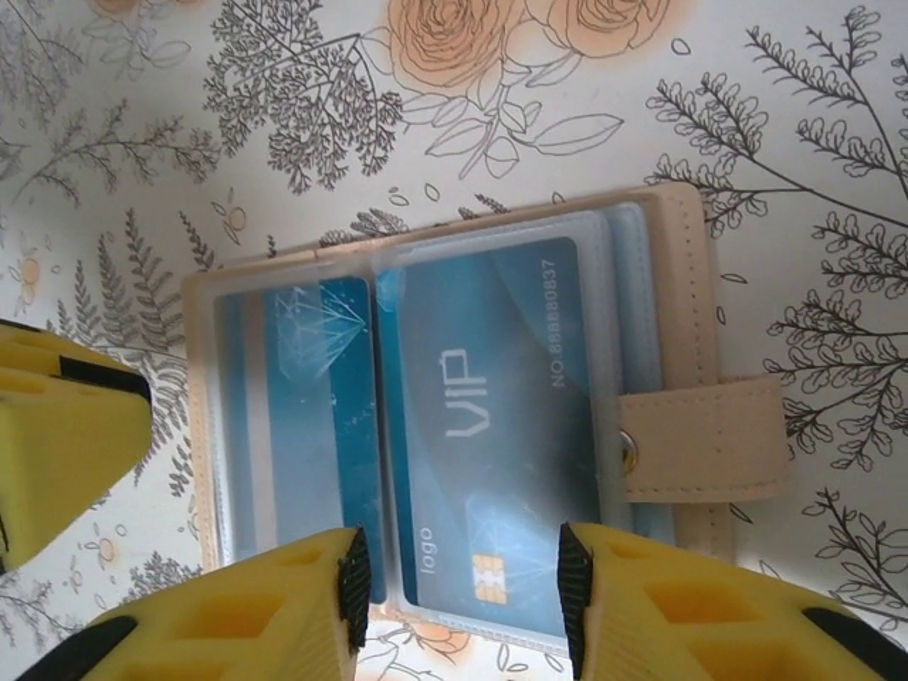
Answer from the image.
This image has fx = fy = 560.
Question: Of the left or right border of the picture, which does the strap seen at (711,443) sit nearer to?
Answer: right

Question: After spinning the image half a turn, is the strap seen at (711,443) on the right-hand side?
Answer: no

